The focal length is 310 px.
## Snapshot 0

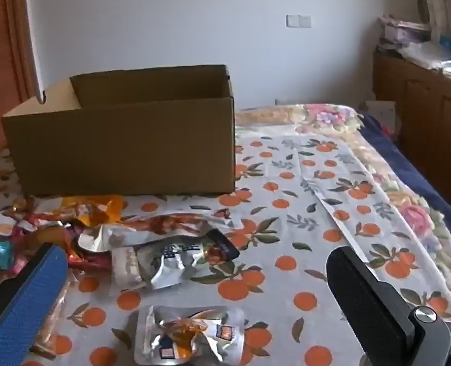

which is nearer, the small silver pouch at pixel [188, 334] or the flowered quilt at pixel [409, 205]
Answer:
The small silver pouch.
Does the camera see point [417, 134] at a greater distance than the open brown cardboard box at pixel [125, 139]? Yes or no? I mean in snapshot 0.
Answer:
Yes.
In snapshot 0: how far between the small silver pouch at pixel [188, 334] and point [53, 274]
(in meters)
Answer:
0.14m.
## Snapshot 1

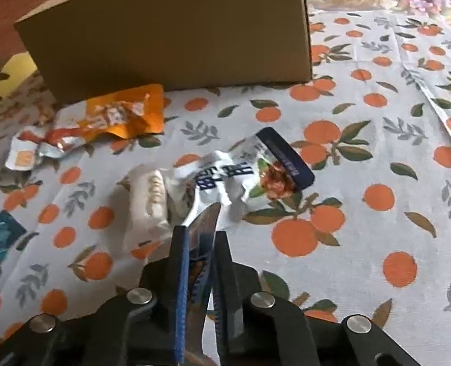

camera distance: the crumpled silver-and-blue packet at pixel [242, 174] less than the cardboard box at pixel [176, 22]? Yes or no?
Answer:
Yes.
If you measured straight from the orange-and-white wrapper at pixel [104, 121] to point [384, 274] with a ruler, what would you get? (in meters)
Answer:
0.25m.
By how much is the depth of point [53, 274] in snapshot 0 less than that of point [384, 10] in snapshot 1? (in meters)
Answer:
0.83m.
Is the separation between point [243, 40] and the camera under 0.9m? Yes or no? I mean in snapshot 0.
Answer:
No.
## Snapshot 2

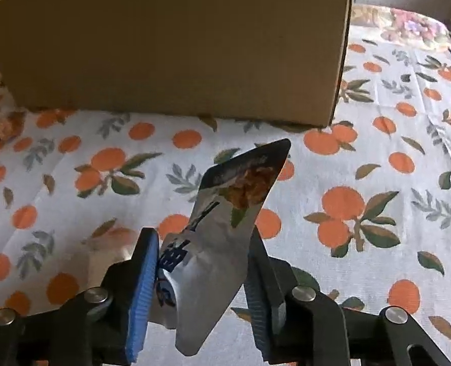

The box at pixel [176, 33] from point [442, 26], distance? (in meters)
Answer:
1.26m.
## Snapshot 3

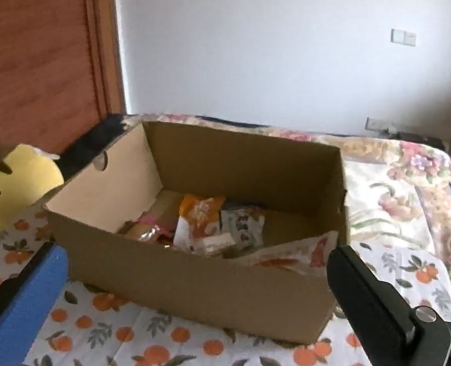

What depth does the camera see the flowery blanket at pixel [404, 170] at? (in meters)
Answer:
1.08m.
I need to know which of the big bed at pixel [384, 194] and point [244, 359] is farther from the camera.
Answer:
The big bed at pixel [384, 194].
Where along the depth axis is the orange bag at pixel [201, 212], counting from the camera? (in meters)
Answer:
0.46m.
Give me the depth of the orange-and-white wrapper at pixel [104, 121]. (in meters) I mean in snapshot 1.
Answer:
0.27m.
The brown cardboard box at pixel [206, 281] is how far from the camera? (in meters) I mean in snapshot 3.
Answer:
0.27m.
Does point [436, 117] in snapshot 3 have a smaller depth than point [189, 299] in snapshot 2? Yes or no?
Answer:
No.
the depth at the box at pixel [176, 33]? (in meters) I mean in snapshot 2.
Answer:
0.18m.
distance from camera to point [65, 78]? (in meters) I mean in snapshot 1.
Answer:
0.31m.
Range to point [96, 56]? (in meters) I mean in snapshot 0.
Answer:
1.97m.
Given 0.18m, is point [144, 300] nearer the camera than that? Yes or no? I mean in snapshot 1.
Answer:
Yes.
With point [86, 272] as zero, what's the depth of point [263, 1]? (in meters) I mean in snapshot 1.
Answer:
0.03m.
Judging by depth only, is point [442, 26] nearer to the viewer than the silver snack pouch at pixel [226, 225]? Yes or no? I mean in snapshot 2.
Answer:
No.
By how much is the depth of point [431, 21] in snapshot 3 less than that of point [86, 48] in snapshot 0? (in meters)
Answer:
0.50m.
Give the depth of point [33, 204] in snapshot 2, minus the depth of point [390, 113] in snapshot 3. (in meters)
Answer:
-1.65m.
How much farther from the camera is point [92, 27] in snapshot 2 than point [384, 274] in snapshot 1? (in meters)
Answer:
0.04m.
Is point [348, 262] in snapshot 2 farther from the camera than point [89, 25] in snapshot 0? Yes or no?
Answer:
No.
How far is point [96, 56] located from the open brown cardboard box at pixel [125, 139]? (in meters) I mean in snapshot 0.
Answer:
2.00m.
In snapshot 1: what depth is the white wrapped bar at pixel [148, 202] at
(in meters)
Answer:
0.19m.
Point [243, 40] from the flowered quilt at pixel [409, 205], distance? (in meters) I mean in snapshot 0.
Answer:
1.62m.
